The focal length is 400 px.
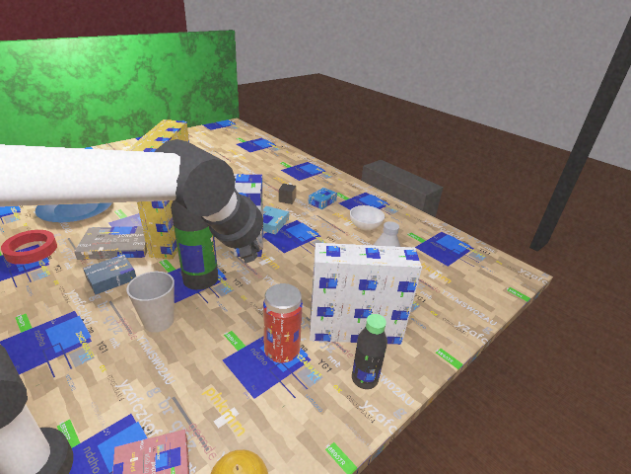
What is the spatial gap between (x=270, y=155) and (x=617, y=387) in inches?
72.54

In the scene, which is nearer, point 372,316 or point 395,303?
point 372,316

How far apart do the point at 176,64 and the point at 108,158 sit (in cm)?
129.2

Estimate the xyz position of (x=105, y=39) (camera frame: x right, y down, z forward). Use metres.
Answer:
(-0.696, -0.650, 1.329)

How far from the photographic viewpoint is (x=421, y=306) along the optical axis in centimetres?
85.9

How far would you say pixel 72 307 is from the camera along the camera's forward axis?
0.798m

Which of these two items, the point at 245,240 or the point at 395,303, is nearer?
the point at 245,240

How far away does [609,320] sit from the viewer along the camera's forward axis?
217.1cm

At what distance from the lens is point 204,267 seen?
834mm

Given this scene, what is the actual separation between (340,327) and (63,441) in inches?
17.69

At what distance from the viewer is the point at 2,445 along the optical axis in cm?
46.2

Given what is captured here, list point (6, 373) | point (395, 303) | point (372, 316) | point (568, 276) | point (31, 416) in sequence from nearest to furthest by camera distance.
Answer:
point (6, 373), point (31, 416), point (372, 316), point (395, 303), point (568, 276)

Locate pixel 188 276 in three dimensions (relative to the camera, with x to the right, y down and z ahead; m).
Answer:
(-0.265, 0.082, 0.842)

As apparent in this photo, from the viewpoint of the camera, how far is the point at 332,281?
0.681 m

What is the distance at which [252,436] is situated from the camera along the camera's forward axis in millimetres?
603

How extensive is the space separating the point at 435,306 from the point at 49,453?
2.313 feet

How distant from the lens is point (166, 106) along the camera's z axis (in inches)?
61.59

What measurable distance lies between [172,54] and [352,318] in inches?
50.08

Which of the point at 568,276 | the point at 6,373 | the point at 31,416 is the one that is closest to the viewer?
the point at 6,373

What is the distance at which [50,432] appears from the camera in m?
0.557

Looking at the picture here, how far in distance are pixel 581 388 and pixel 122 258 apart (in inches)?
76.94

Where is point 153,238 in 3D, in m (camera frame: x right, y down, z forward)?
(-0.368, 0.003, 0.911)
